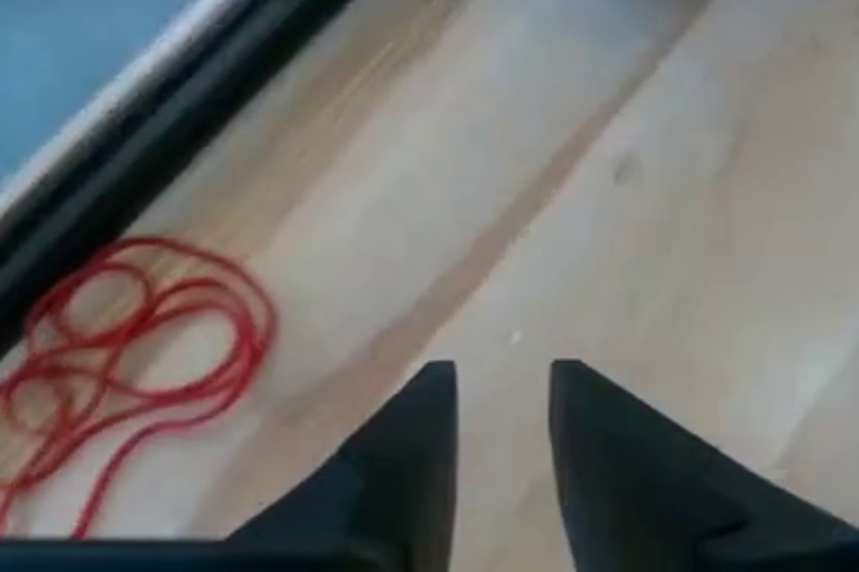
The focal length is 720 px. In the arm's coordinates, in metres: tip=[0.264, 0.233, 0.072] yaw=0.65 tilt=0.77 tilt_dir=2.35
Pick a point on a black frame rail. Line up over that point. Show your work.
Black frame rail: pixel (154, 141)
Where the gripper would land: (524, 472)
Gap right in the image ≈ -0.102 m
Gap up in the image ≈ 0.092 m
Image right, in the arm's axes = (cos(yaw), sin(yaw)) = (cos(0.65), sin(0.65)) = (0.796, 0.605)
Image up, in the arm's axes = (-sin(yaw), cos(yaw)) = (-0.605, 0.796)
Move = gap right × image right + gap up × image up = -0.102 × (0.796, 0.605) + 0.092 × (-0.605, 0.796) = (-0.137, 0.012) m
New position = tip + move = (0.264, 0.233) + (-0.137, 0.012) = (0.127, 0.245) m
Length of the move = √((-0.137)² + 0.012²) = 0.138 m
Lined up before moving (within 0.02 m)? 0.138 ≥ 0.02, so no
